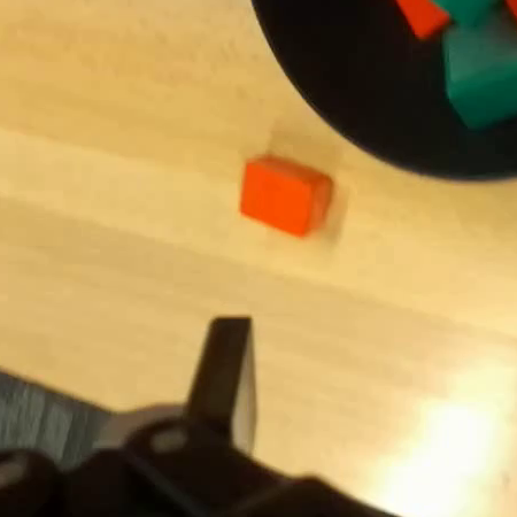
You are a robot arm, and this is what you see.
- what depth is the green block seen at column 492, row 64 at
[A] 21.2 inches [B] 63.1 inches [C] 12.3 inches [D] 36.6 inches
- [C]
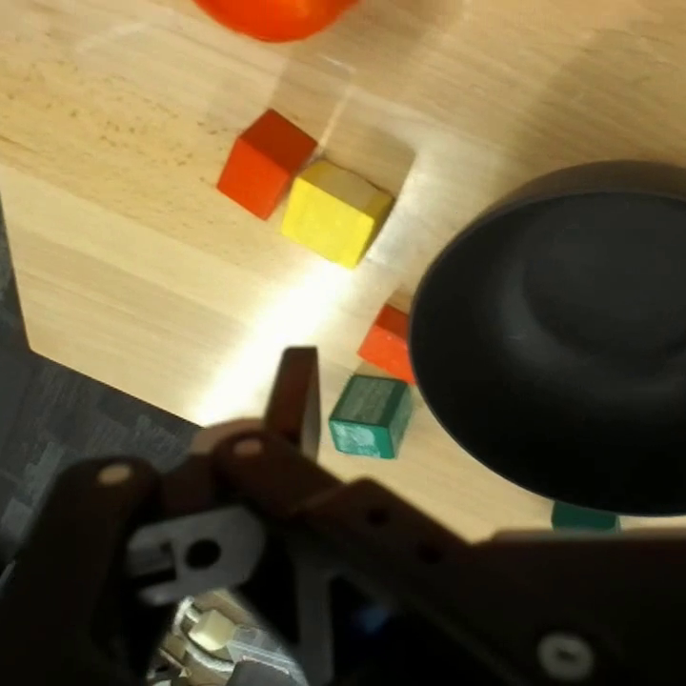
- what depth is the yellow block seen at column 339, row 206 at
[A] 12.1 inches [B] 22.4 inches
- [A]
